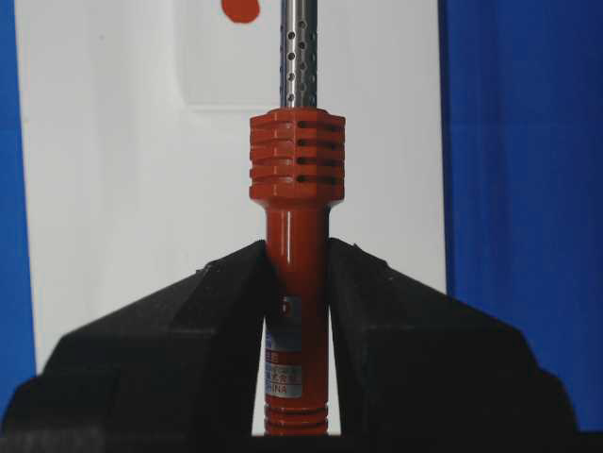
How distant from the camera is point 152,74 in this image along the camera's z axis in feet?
1.033

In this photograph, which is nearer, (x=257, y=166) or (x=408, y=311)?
(x=408, y=311)

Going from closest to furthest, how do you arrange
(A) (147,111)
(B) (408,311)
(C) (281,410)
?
1. (B) (408,311)
2. (C) (281,410)
3. (A) (147,111)

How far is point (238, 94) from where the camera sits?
1.043 feet

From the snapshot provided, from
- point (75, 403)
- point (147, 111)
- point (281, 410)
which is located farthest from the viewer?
point (147, 111)

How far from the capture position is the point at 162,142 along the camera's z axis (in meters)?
0.317

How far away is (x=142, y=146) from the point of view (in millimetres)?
315

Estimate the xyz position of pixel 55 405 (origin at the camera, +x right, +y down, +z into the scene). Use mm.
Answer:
(-27, 19, 69)

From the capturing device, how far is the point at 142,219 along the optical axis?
12.46 inches

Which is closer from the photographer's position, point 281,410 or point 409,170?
point 281,410

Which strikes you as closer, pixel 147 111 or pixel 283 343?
pixel 283 343

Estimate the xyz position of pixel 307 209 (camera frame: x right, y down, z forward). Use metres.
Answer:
(0.002, -0.006, 0.152)

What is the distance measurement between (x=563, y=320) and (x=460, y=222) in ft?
0.291

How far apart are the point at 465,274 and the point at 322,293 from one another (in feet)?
0.720

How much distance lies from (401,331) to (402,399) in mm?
13

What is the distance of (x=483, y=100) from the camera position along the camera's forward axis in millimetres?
351

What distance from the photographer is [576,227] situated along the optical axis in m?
0.365

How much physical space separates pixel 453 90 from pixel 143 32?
17.2 cm

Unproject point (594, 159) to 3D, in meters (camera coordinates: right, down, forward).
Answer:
(0.178, -0.046, 0.366)

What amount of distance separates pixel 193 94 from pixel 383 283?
0.767ft

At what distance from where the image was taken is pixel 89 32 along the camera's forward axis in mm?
309

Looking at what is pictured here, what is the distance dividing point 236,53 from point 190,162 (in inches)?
2.40

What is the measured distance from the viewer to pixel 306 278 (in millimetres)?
150
